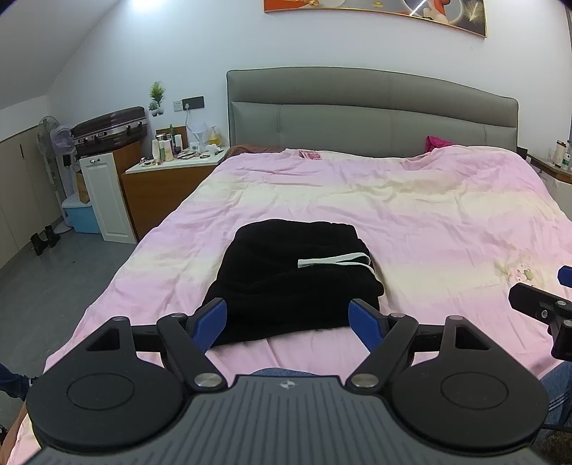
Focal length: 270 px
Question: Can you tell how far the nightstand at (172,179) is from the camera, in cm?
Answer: 143.3 cm

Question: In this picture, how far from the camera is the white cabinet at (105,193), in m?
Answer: 1.545 m

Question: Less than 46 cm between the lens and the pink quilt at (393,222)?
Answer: no

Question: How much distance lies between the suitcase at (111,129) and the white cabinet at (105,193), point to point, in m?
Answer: 0.462 m

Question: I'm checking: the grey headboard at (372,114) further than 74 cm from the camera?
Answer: yes

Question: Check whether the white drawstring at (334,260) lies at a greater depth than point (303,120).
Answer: no

